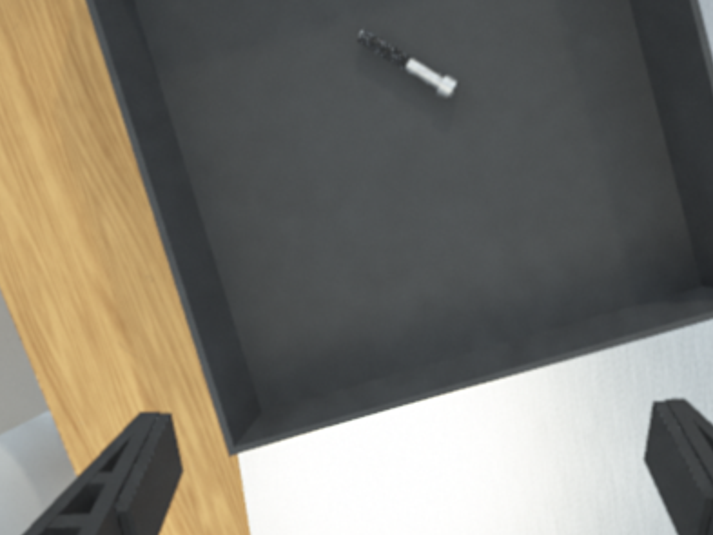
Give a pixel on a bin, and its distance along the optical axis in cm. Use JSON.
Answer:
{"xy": [381, 182], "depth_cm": 39.5}

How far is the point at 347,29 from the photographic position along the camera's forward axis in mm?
393

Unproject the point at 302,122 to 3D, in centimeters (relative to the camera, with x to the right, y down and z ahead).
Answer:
(-2.9, -7.7, 39.6)

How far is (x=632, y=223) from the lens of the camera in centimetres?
38.8

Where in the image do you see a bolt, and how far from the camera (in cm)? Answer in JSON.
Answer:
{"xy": [410, 64], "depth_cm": 38.2}

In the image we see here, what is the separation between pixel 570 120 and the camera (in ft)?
1.272

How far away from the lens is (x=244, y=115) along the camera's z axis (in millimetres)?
398

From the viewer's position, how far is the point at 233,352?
1.257ft

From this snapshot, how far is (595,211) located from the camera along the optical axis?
38.9cm

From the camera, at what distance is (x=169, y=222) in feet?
1.127

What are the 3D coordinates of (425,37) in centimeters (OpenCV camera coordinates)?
(3.7, -12.1, 39.1)

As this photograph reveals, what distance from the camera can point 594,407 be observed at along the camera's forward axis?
39.6 centimetres
